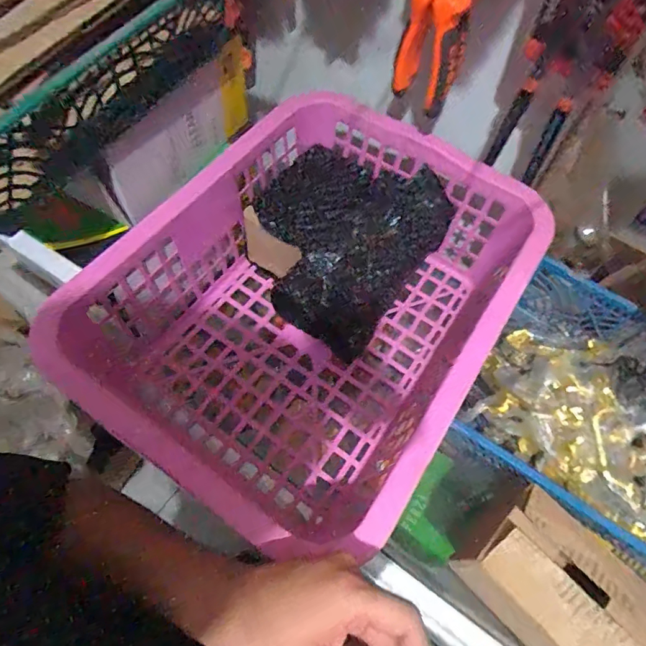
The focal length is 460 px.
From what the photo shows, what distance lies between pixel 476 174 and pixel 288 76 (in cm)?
31.7

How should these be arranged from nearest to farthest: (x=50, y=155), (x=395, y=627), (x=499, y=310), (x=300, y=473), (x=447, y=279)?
(x=395, y=627) → (x=50, y=155) → (x=499, y=310) → (x=300, y=473) → (x=447, y=279)

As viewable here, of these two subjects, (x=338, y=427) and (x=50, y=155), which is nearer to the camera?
(x=50, y=155)

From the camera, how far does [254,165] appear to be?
48.7 centimetres

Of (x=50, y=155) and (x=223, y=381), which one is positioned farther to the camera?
(x=223, y=381)

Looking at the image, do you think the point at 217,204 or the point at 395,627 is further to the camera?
the point at 217,204

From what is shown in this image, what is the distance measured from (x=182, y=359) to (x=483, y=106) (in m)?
0.424

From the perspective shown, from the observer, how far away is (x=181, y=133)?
411 millimetres

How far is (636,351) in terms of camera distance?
0.492 m

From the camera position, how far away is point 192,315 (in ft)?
1.693

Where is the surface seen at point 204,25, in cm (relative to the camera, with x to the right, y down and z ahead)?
(-10.0, -25.2, 38.9)

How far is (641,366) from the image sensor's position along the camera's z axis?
0.492 meters

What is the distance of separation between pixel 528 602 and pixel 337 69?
61.5 cm

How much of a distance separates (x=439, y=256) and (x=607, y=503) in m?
0.313

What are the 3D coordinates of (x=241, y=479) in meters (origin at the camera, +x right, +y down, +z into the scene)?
(-0.079, 0.152, 0.445)

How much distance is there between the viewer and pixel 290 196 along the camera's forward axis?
0.503 meters

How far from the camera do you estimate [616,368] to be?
495mm

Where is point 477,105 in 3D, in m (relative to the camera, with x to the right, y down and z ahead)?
(0.167, -0.236, 0.498)

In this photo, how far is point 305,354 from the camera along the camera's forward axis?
1.665 feet

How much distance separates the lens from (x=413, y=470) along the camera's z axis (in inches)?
12.96

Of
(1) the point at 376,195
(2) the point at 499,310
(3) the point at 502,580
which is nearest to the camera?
(3) the point at 502,580

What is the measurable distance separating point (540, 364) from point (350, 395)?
0.206m

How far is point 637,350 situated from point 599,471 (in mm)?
149
